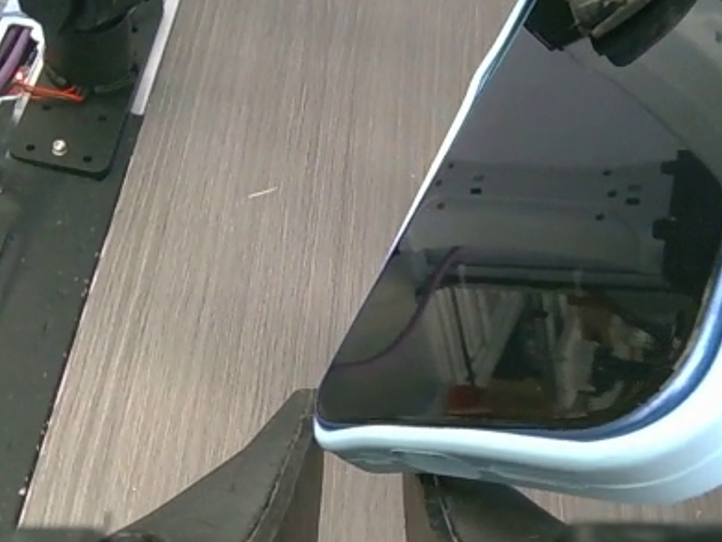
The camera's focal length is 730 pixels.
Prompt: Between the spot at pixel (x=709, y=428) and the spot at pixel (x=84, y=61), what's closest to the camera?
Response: the spot at pixel (x=709, y=428)

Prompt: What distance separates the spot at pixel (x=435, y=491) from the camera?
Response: 95 millimeters

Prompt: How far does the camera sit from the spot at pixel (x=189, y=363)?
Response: 471 millimeters

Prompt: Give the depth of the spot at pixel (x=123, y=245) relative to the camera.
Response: 508 millimeters

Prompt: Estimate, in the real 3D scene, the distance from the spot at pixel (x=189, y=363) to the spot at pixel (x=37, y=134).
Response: 209 millimeters

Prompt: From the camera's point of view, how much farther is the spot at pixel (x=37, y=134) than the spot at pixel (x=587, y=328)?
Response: 446 millimeters

